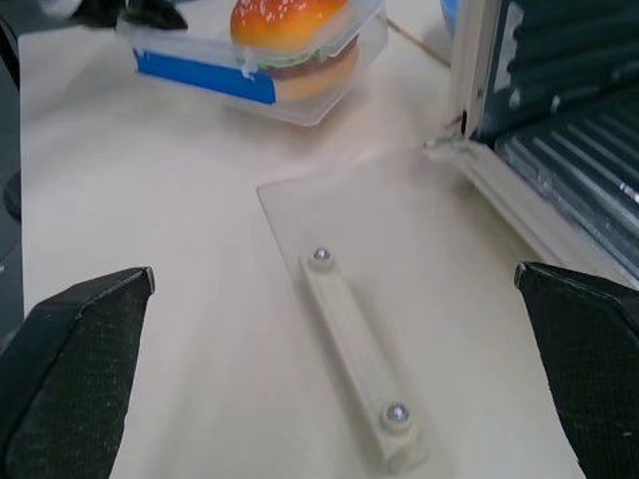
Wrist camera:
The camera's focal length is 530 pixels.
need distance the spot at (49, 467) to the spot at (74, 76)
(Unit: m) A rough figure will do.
0.53 metres

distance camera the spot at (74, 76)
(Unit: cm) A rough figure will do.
51 centimetres

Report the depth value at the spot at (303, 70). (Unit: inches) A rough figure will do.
15 inches

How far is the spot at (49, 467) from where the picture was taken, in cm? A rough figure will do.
6 centimetres

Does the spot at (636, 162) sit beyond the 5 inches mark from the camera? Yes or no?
yes

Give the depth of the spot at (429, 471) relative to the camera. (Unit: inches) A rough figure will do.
9 inches

